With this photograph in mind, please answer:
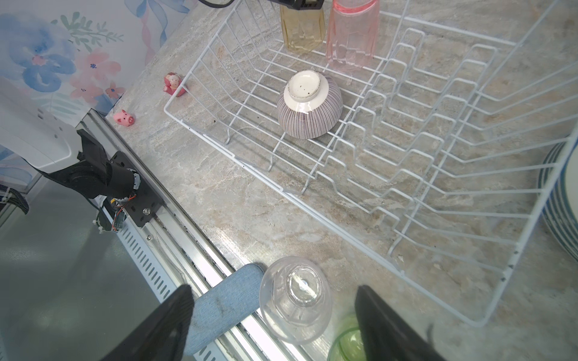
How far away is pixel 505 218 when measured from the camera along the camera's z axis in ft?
0.940

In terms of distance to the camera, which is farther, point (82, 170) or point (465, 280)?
point (82, 170)

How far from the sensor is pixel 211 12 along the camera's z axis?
529 mm

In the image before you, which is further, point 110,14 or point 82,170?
point 110,14

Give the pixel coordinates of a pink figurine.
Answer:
[173, 83]

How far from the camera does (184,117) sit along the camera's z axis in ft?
1.487

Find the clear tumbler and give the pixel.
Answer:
[295, 300]

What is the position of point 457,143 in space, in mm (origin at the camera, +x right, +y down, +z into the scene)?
(248, -51, 321)

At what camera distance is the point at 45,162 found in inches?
10.48

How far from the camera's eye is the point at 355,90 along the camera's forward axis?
0.379m

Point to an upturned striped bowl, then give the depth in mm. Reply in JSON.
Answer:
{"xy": [308, 107], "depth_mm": 307}

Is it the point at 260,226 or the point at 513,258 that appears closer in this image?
the point at 513,258

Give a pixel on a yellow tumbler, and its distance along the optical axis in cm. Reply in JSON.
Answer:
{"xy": [302, 33], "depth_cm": 38.0}

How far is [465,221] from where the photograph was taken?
0.962 feet

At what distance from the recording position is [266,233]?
0.344 m

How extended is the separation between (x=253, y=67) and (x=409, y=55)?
301 mm

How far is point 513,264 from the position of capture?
18.0cm

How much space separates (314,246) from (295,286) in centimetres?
6.4

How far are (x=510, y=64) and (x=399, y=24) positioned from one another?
176mm

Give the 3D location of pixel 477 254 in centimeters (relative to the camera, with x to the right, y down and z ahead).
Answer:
(24.2, 8.9, 28.2)

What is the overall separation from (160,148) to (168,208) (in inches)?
5.47

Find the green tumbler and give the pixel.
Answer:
[344, 344]
